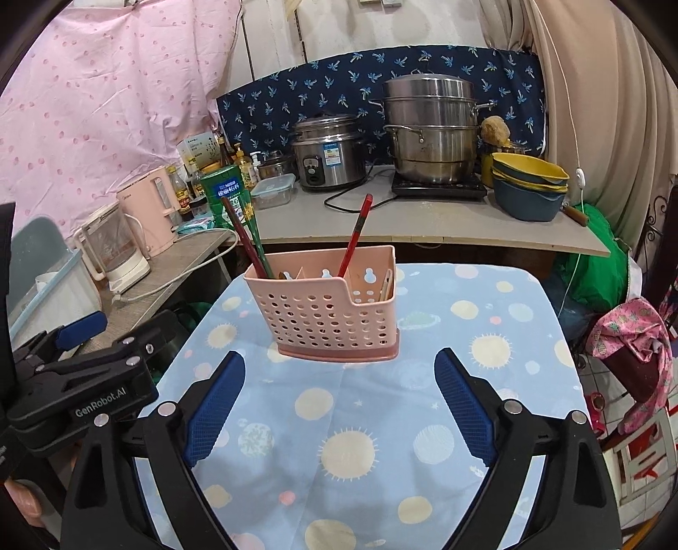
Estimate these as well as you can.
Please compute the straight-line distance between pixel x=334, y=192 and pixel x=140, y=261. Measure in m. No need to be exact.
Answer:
0.66 m
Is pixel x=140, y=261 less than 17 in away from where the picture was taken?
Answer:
nope
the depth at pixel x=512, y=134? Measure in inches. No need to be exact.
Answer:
28 in
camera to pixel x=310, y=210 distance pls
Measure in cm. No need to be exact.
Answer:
76 cm
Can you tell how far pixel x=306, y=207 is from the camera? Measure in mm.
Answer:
792 mm
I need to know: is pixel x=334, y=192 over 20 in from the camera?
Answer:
yep
